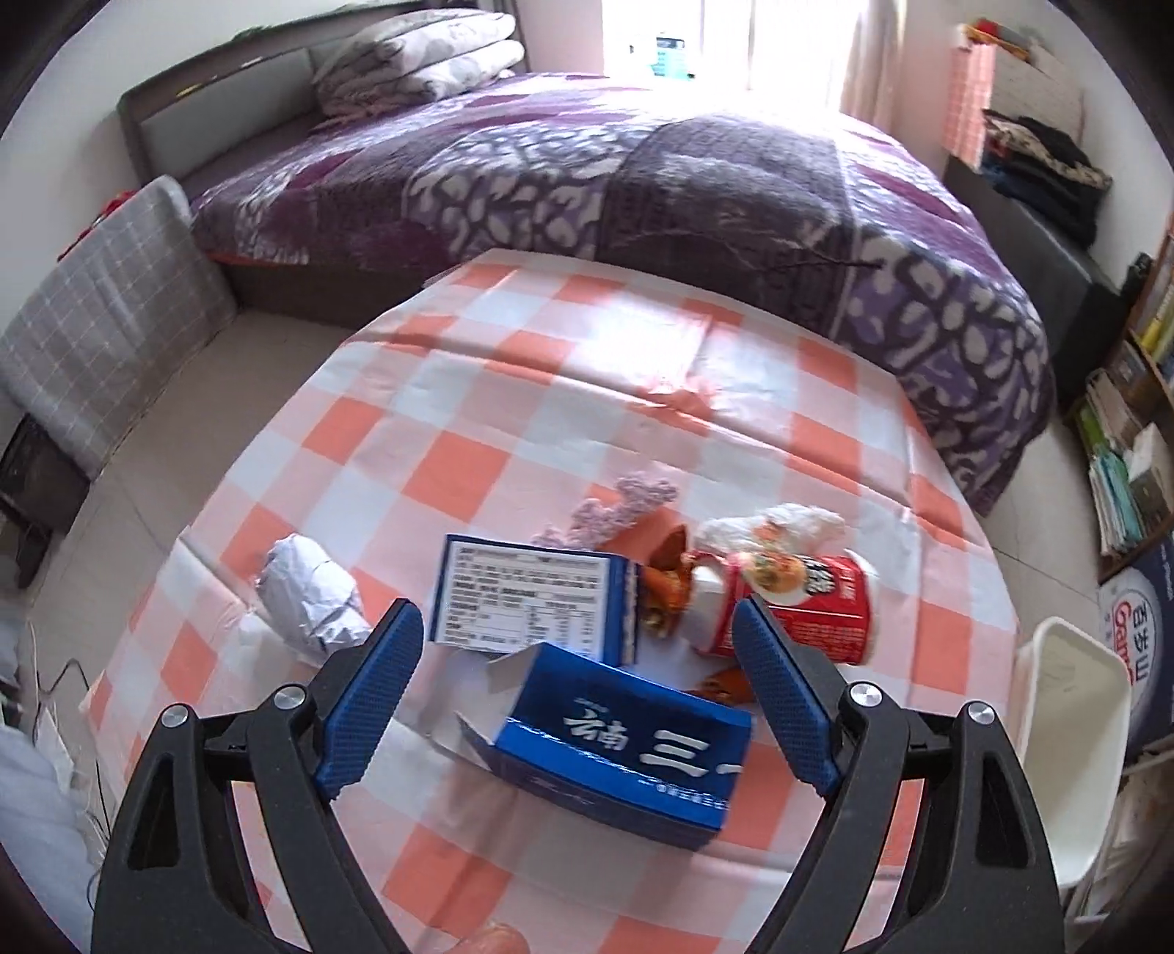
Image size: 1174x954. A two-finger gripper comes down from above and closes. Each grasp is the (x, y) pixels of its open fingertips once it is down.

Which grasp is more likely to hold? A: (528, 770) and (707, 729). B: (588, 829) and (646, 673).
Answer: B

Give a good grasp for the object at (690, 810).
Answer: [[566, 825], [643, 668]]

